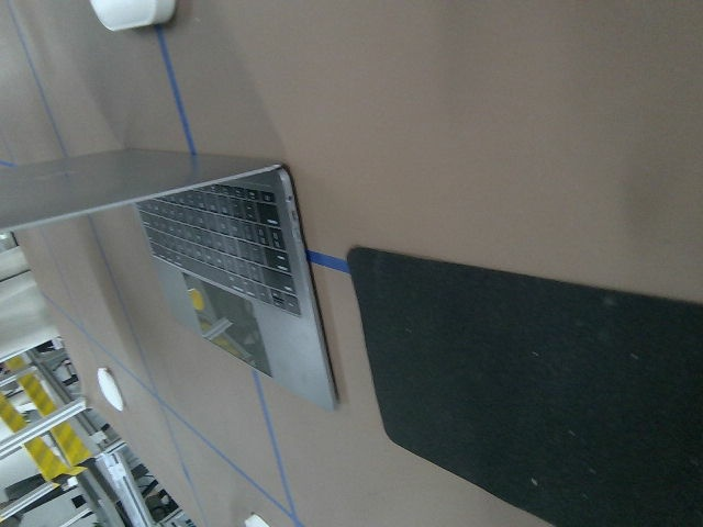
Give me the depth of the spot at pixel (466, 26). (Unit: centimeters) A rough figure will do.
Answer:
21
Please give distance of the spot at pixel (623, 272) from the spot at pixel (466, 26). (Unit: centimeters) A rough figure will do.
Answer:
12
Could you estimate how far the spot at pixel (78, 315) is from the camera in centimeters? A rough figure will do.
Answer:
115
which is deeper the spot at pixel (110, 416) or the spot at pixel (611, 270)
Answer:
spot at pixel (110, 416)
